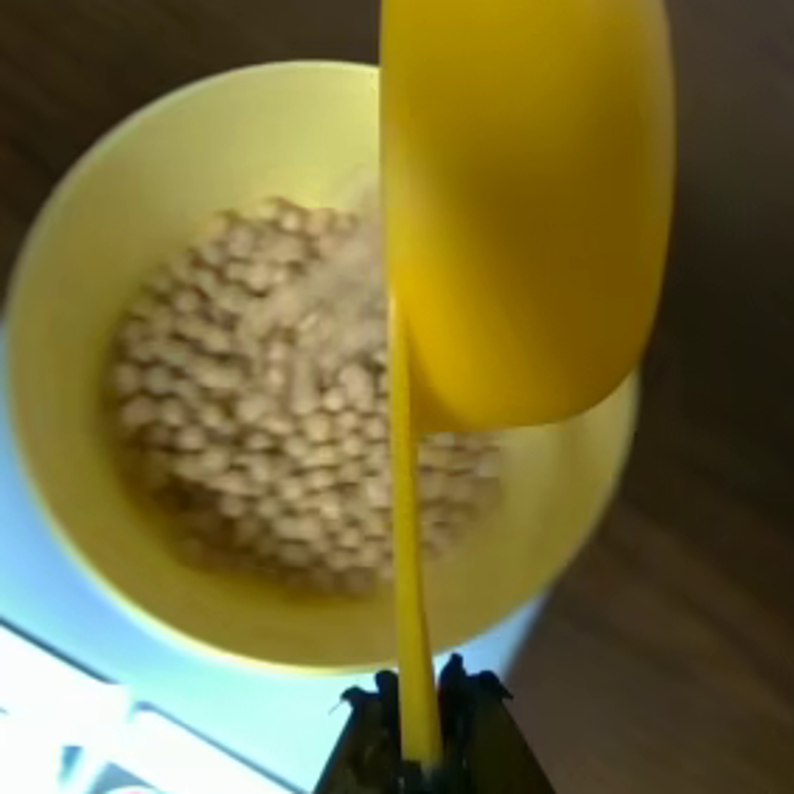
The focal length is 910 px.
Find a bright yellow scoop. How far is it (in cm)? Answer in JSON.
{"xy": [531, 124], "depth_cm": 9.5}
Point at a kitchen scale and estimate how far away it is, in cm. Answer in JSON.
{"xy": [63, 767], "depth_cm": 21.2}
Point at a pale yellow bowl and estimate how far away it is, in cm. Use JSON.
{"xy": [262, 133], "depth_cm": 19.2}
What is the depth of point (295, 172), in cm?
20.3
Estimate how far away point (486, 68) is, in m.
0.09
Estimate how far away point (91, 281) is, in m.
0.19
